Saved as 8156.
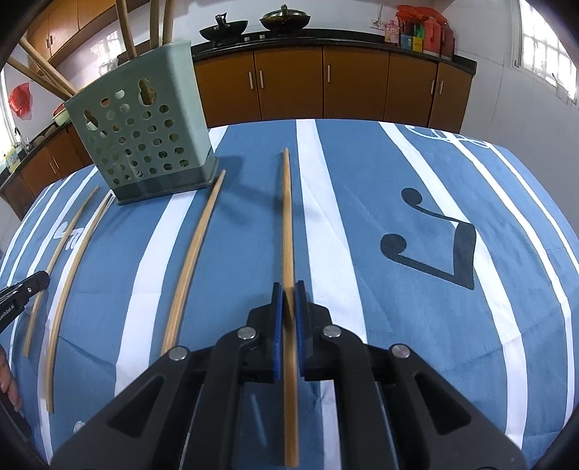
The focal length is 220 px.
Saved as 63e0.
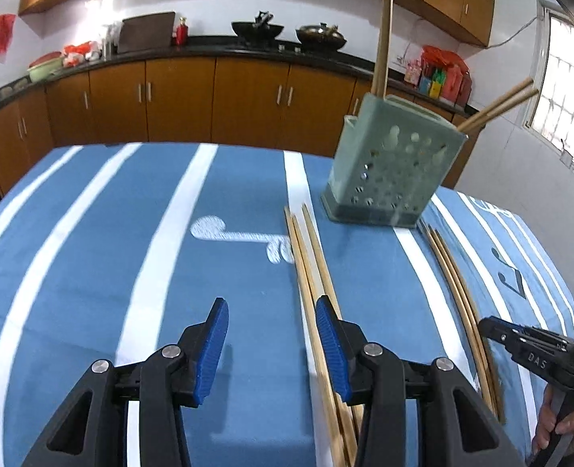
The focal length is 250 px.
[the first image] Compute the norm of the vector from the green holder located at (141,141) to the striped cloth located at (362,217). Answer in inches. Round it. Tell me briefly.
approx 8 inches
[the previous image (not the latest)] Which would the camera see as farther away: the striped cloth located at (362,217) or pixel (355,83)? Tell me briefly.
Pixel (355,83), I'd say.
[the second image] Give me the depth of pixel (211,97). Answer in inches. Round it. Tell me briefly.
Roughly 44 inches from the viewpoint.
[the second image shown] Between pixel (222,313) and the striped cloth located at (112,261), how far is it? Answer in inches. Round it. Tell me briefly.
approx 6 inches
